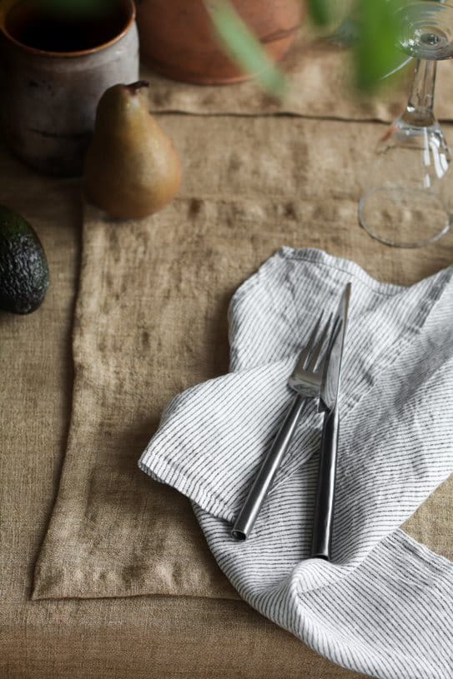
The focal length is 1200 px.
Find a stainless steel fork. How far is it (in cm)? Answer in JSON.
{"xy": [288, 427], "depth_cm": 78.7}
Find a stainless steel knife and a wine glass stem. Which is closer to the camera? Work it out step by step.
Stainless steel knife: pixel (329, 433), depth ≈ 77.9 cm
Wine glass stem: pixel (421, 95), depth ≈ 90.8 cm
Comparison: 77.9 < 90.8
Answer: stainless steel knife
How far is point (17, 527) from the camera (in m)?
0.773
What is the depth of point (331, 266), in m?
0.910
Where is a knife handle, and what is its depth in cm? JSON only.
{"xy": [326, 487], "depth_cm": 75.4}
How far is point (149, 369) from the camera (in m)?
0.860
